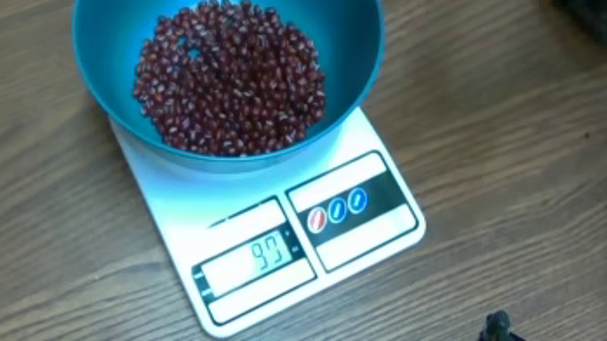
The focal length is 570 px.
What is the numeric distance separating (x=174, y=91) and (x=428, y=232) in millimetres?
185

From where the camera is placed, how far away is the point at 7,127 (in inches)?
14.20

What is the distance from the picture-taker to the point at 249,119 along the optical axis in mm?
339

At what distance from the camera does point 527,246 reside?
15.34 inches

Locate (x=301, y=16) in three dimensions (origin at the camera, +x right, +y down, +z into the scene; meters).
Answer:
(-0.002, -0.100, 0.368)

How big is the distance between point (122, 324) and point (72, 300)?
3.5 cm

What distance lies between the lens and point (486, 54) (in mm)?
439

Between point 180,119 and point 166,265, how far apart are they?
0.092 m

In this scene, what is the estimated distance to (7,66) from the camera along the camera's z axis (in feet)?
1.236

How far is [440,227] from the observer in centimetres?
38.4

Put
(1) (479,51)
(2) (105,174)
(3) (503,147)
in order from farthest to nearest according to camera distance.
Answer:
(1) (479,51)
(3) (503,147)
(2) (105,174)

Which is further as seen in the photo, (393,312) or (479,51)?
(479,51)

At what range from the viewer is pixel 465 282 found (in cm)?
37.4

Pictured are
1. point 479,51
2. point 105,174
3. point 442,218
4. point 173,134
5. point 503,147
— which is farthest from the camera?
point 479,51

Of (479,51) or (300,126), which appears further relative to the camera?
(479,51)

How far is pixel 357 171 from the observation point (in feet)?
1.200

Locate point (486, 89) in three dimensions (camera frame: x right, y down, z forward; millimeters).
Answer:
(127, -58, 428)

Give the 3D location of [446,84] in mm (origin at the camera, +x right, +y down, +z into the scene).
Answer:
(99, -62, 424)

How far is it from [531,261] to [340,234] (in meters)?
0.126

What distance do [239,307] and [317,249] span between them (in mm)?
58

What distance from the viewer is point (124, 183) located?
1.180 ft

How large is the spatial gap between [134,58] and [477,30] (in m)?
0.257

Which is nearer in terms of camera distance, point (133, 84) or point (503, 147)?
point (133, 84)
